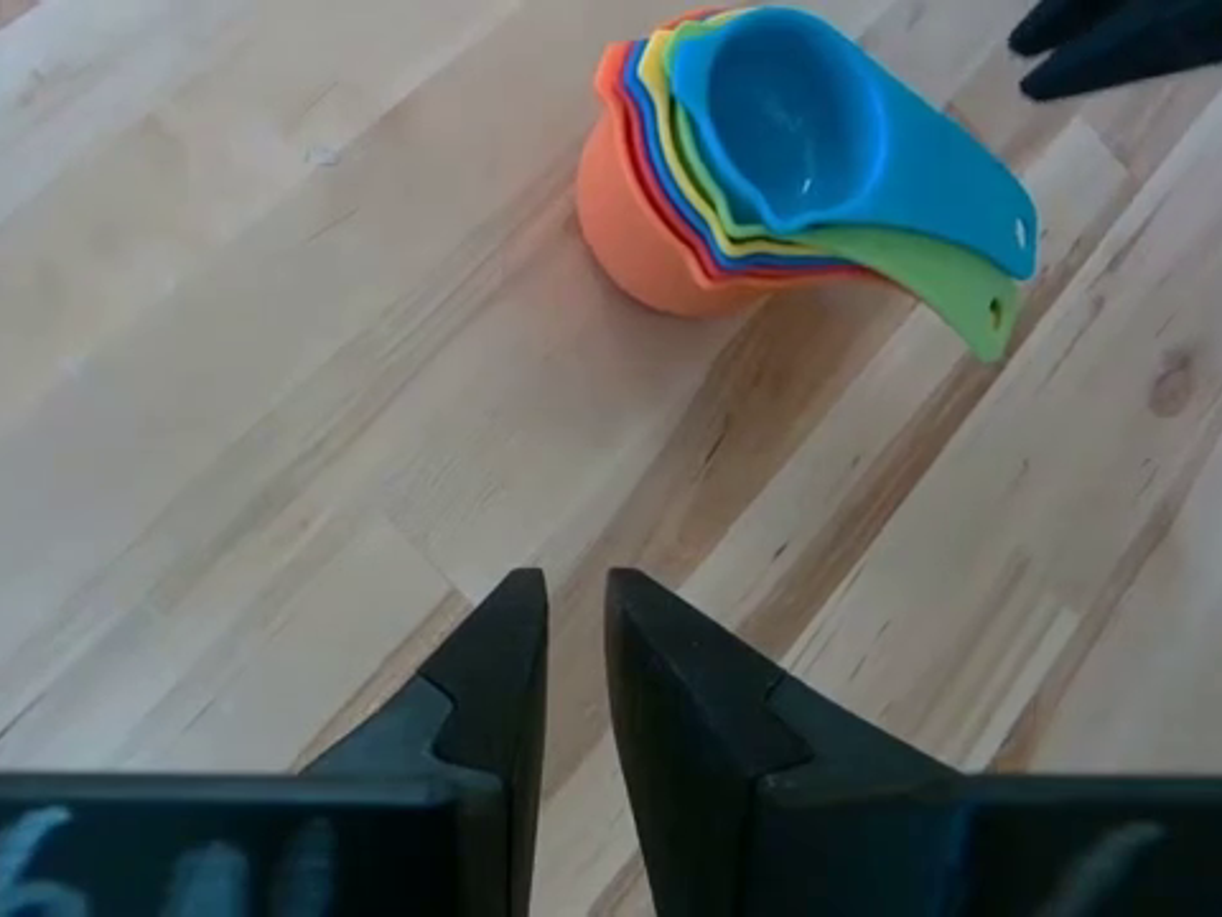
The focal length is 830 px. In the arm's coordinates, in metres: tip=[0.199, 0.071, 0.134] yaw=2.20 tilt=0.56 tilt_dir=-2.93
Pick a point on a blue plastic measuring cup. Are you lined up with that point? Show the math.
Blue plastic measuring cup: at (826, 149)
Going straight down, the gripper lands at: (419, 604)
Error right in the image ~ 0.110 m
Error up in the image ~ 0.135 m
Image right, in the arm's axes = (cos(yaw), sin(yaw)) = (cos(2.20), sin(2.20)) = (-0.589, 0.808)
Image up, in the arm's axes = (-sin(yaw), cos(yaw)) = (-0.808, -0.589)
Move = error right * image right + error up * image up = 0.110 * (-0.589, 0.808) + 0.135 * (-0.808, -0.589) = (-0.174, 0.009) m
Goal = tip + move = (0.199, 0.071) + (-0.174, 0.009) = (0.025, 0.080) m
Length of the move = sqrt((-0.174)**2 + 0.009**2) = 0.174 m
Lined up (within 0.02 m)? 0.174 >= 0.02, so no
